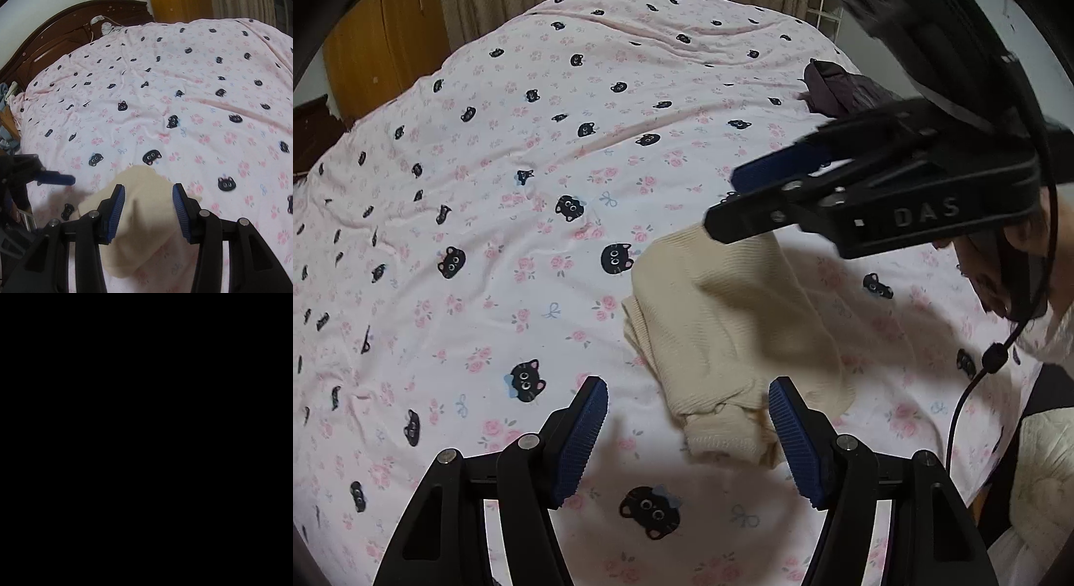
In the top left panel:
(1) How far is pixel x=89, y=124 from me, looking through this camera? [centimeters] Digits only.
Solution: 34.0
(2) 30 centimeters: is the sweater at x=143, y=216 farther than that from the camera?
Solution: No
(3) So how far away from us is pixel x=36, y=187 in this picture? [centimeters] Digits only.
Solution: 25.2
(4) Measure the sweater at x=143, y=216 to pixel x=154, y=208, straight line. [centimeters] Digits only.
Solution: 1.7
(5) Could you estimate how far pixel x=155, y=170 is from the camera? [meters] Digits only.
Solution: 0.220
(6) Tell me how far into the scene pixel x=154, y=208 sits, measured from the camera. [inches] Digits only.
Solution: 5.7
